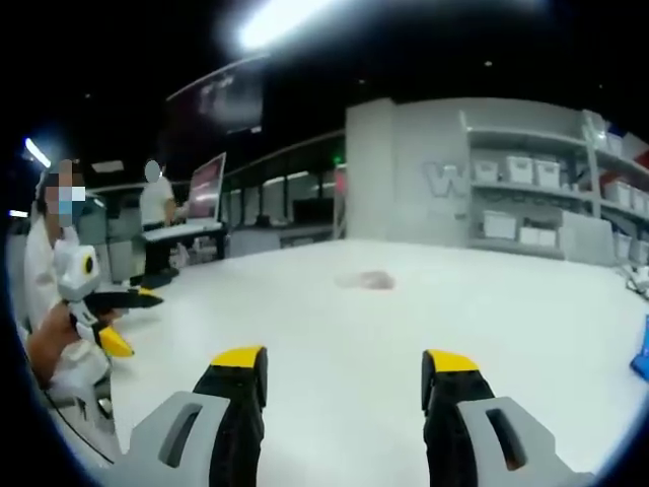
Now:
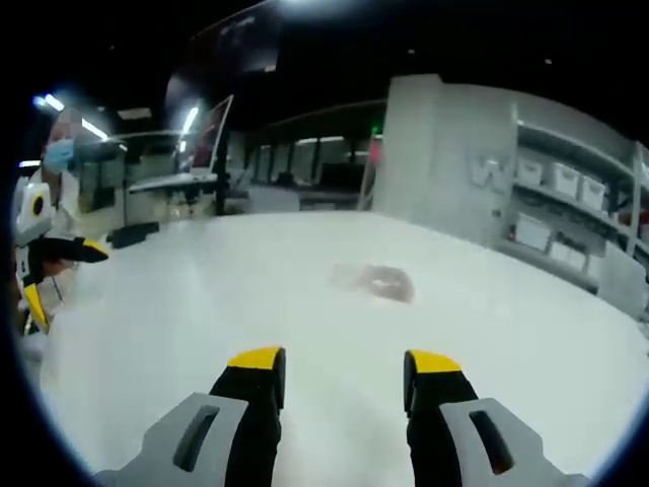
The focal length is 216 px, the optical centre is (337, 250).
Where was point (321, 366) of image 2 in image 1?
[348, 326]
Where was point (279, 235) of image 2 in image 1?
[282, 266]
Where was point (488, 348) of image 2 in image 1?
[453, 305]
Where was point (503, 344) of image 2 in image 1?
[465, 301]
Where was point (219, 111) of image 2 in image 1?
[214, 165]
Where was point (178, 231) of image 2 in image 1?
[195, 273]
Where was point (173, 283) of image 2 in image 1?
[221, 305]
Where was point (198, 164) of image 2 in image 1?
[197, 215]
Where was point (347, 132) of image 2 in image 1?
[311, 166]
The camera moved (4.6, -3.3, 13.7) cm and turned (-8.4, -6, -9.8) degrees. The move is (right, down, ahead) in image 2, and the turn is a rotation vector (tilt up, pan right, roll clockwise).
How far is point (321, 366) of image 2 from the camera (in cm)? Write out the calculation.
Same point in image 1: (348, 326)
Lens distortion: too large to triangulate
Depth ≈ 16.8 cm
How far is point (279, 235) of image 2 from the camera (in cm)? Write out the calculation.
Same point in image 1: (282, 266)
Lens distortion: small
Corrected for the turn = (282, 266) rotated by (8.4, 6, 9.8) degrees = (306, 227)
Parallax in x = 306 - 279 = 27 px
Pixels from centre = 306 - 337 = -31 px
Depth = (focal length × move right - pixels from centre × move ahead) / parallax = (216 × 4.6 - (-31) × 13.7) / 27 = (993.6 - (-424.7)) / 27 = 1418.3 / 27 = 52.5 cm
